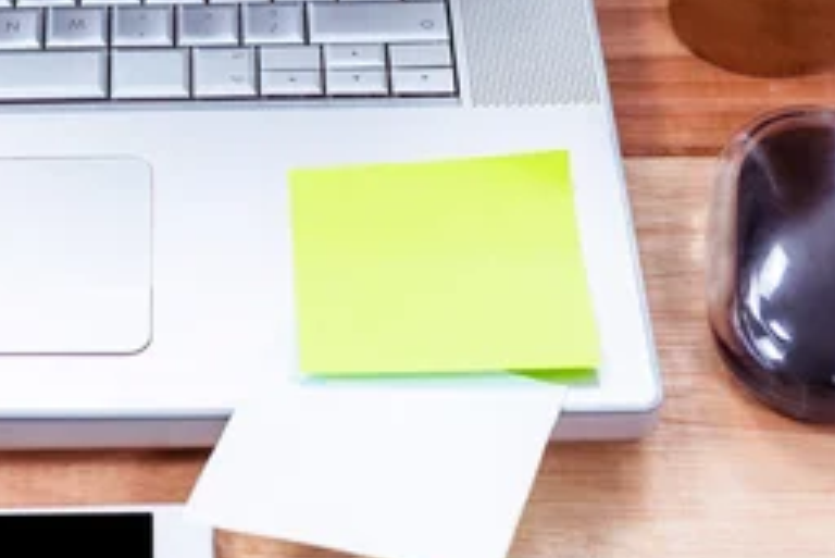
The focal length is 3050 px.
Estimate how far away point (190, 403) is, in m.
0.787
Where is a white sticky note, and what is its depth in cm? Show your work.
Location: (386, 468)
Edge pixels: (200, 478), (539, 461)
Apparent size = sqrt((539 - 200)^2 + (478 - 461)^2) = 339 px
Real size: about 8.6 cm
Depth = focal length * real size / apparent size = 3050 * 8.6 / 339 = 77.4 cm
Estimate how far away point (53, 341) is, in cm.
80.2
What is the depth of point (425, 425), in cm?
78.3
